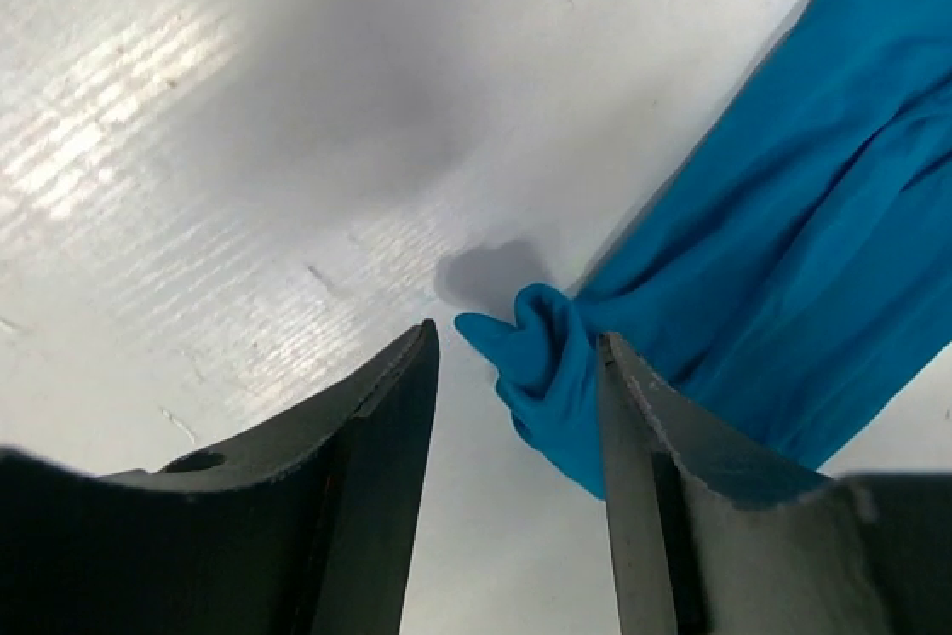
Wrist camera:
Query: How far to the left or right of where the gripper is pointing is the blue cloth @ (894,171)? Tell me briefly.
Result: Estimate: 0.146 m right.
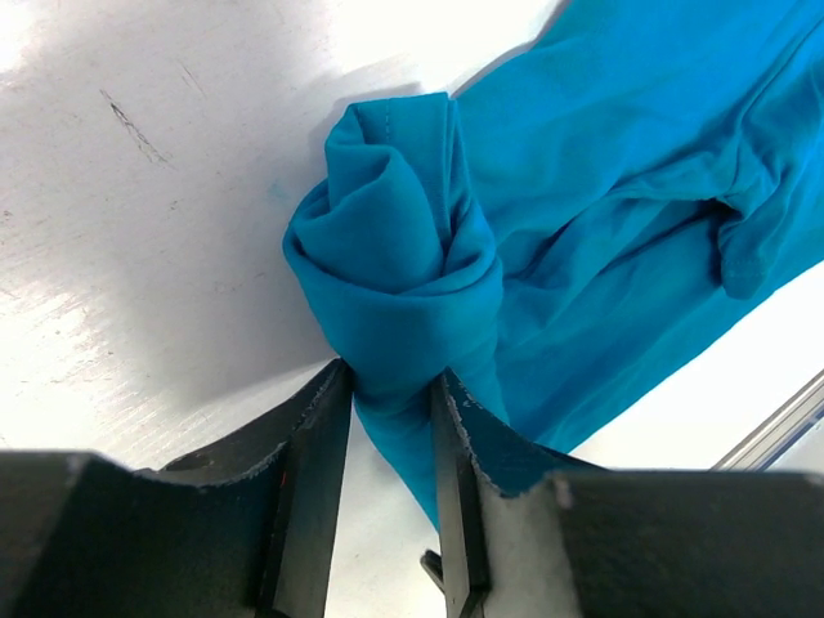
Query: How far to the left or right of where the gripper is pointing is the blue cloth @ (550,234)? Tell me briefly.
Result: Estimate: 0.052 m right.
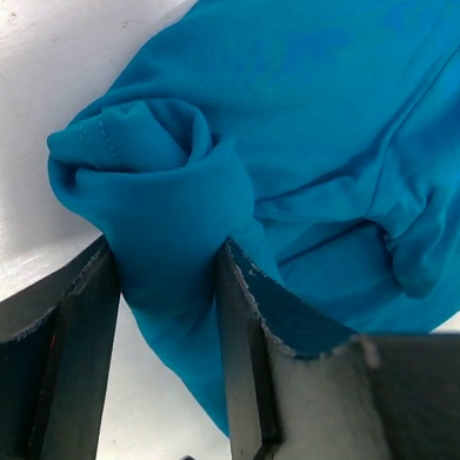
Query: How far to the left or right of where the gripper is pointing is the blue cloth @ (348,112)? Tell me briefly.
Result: Estimate: 0.065 m right.
